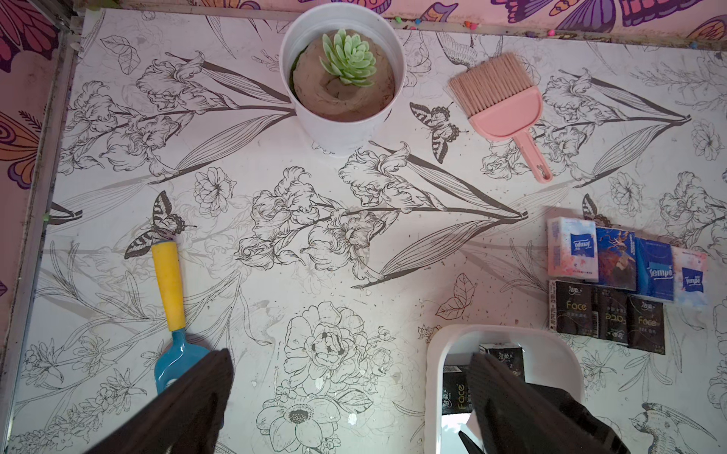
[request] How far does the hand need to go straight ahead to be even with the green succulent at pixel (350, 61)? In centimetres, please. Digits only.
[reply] 23.0
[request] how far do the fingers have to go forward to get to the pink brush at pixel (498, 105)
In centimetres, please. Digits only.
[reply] 35.5
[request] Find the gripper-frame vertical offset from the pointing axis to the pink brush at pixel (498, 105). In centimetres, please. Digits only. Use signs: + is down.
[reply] -6.2
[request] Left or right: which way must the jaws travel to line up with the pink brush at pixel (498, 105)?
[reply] right
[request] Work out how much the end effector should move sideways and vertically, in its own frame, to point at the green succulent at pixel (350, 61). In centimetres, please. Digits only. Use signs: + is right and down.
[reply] -0.4, -10.8
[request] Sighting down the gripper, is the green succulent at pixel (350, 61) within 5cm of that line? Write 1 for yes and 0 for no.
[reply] 0
